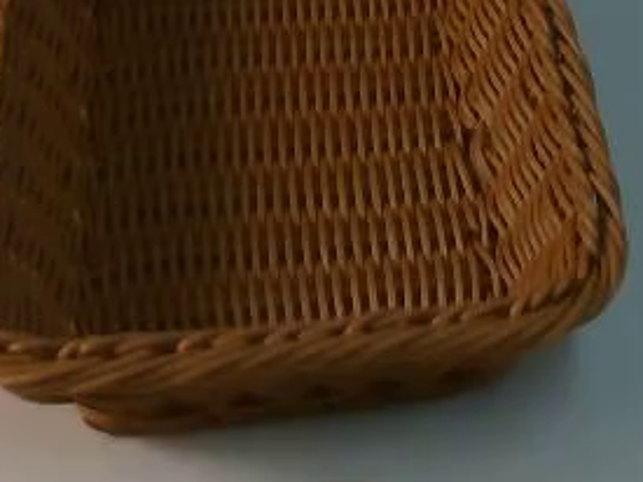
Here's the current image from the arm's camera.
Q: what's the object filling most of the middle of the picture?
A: an empty wicker basket
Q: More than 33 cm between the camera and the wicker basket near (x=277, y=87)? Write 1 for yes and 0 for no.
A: 1
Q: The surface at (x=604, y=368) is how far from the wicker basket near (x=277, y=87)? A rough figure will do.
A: 17 cm.
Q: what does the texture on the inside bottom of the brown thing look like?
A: it's a woven texture with rows of short, raised strands.
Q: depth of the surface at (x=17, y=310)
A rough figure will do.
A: 43 cm.
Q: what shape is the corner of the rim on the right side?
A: the corner is rounded rather than sharp.
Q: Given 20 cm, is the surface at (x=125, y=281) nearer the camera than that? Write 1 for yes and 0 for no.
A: 0
